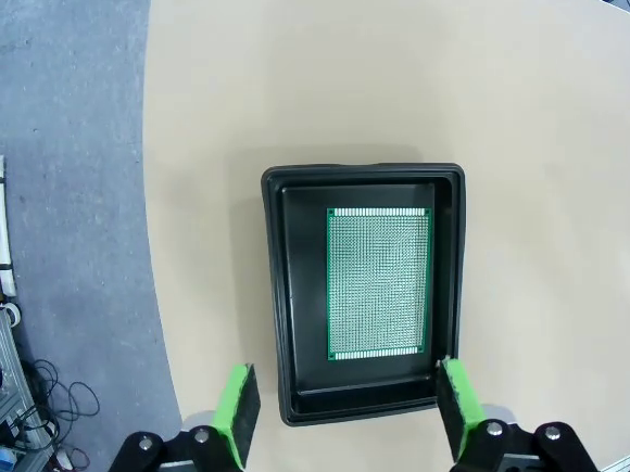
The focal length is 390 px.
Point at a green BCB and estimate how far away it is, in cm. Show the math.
Location: (378, 282)
Endpoints: (379, 207), (379, 356)
Span in the image = 356 - 207 = 149 px
True span: about 11.9 cm
Distance = focal length * true span / span in the image = 390 * 11.9 / 149 = 31.1 cm
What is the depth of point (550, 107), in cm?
29.5
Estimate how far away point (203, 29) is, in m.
0.240
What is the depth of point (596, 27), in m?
0.287
